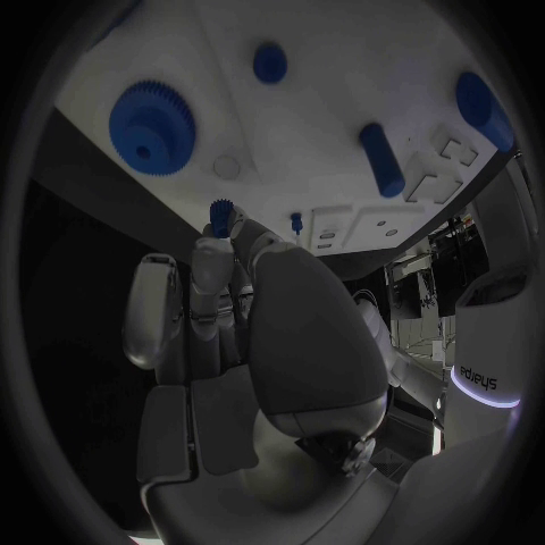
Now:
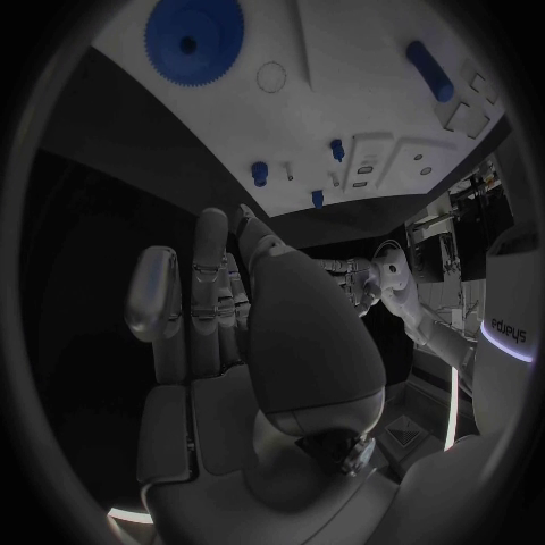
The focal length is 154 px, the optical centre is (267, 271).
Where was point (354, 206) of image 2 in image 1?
[324, 259]
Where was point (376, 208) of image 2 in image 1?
[346, 260]
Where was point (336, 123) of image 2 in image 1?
[294, 200]
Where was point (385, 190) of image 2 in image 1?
[352, 248]
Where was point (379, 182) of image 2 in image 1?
[344, 243]
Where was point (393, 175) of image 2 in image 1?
[357, 238]
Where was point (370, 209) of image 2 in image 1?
[340, 261]
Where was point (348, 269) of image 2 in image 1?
hidden
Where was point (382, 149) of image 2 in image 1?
[342, 220]
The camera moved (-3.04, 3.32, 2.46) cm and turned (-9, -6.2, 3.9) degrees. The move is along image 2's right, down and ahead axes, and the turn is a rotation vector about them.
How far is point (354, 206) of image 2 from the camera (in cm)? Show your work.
In image 1: (324, 259)
Lens distortion: too large to triangulate
Depth by eye ~ 31.1 cm
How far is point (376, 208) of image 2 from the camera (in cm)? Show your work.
In image 1: (346, 260)
Lens distortion: too large to triangulate
Depth by eye ~ 31.9 cm
